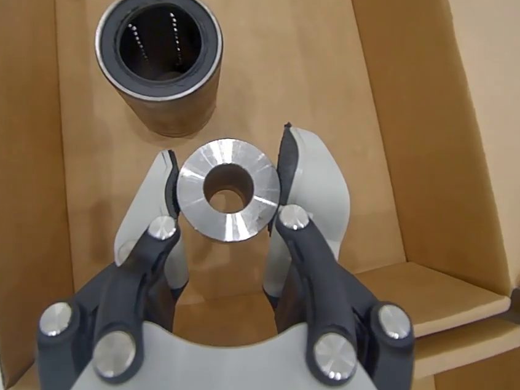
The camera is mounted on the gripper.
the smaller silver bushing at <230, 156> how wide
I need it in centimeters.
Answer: Maybe 3.8 centimeters.
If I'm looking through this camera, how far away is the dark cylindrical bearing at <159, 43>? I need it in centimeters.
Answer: About 14.1 centimeters from the camera.
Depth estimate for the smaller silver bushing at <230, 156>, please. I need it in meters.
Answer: Maybe 0.114 meters.
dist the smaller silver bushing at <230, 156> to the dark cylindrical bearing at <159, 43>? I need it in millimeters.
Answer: It's about 70 millimeters.
